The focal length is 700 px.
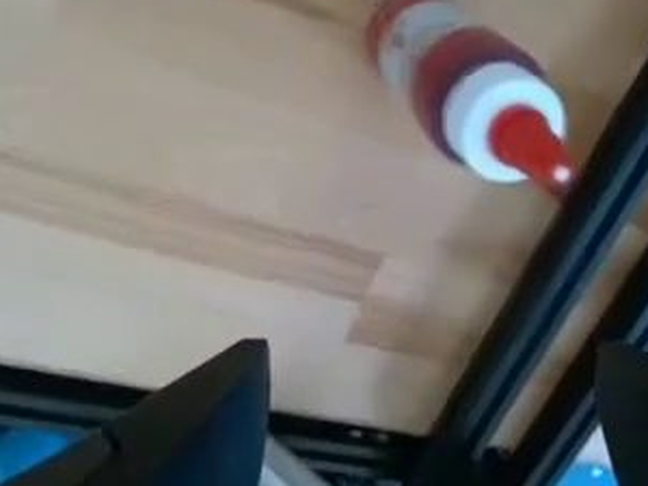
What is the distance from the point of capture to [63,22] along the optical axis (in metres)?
0.232

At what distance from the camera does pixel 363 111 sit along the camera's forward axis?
262 millimetres

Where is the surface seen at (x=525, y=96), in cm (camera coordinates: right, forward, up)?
(4.8, 16.6, 3.5)

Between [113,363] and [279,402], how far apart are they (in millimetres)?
77

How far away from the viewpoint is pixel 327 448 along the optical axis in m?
0.339

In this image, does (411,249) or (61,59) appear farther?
(411,249)

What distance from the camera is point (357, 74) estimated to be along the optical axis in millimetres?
254

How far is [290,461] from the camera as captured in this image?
320 mm

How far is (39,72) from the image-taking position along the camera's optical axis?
9.38 inches

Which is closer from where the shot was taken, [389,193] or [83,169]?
[83,169]

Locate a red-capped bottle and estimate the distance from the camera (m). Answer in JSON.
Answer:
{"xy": [467, 85], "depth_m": 0.173}

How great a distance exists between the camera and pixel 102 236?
0.891 ft

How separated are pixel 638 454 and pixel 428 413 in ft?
0.870

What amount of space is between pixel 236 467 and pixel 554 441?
29.1 cm

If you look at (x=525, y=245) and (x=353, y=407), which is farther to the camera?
(x=353, y=407)

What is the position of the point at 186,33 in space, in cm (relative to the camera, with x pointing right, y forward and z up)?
(-4.5, 23.9, 7.0)

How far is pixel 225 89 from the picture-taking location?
0.250m

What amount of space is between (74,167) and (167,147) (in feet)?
0.108
